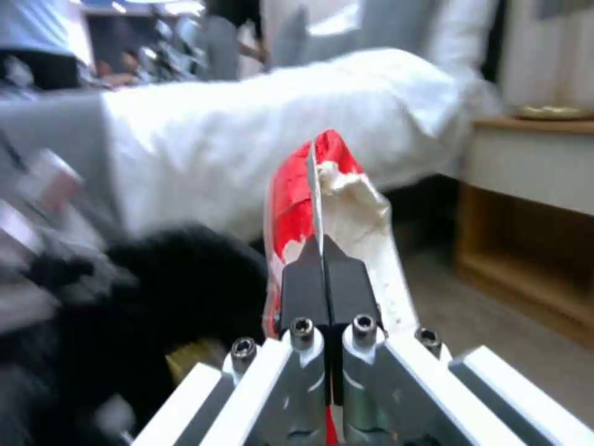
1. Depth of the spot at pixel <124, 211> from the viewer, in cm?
Roughly 57.6 centimeters.
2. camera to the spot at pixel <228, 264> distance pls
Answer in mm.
Roughly 393 millimeters.
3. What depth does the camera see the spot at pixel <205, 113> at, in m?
Roughly 0.643 meters.
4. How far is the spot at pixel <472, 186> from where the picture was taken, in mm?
Roughly 1017 millimeters.
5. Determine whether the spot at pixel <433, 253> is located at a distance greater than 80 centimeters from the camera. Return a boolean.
True
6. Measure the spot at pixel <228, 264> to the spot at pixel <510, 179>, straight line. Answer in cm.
Roughly 89.2 centimeters.
